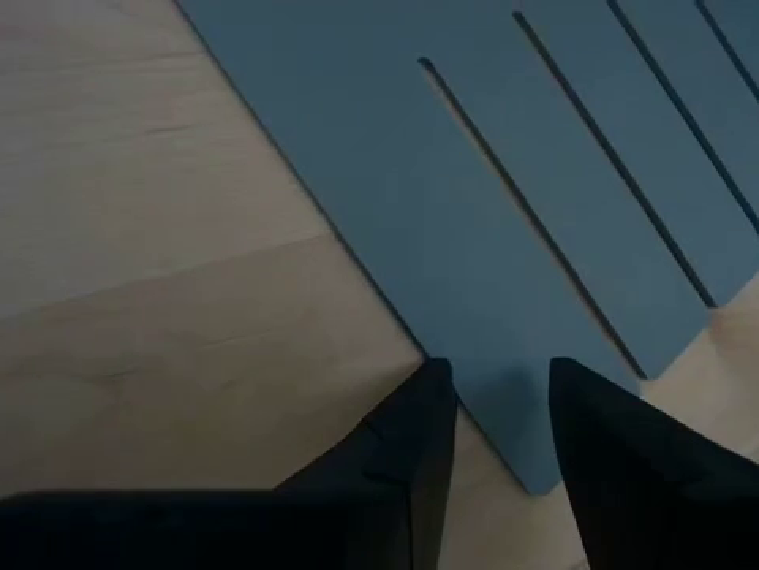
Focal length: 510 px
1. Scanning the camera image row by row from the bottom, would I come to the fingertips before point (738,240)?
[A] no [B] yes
B
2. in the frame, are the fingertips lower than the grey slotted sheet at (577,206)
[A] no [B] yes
B
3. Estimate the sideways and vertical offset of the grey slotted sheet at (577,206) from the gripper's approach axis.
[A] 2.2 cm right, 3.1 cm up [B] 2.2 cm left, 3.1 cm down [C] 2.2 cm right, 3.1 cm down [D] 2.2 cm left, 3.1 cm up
A
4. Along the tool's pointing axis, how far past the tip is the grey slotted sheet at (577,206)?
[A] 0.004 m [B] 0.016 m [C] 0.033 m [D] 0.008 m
C
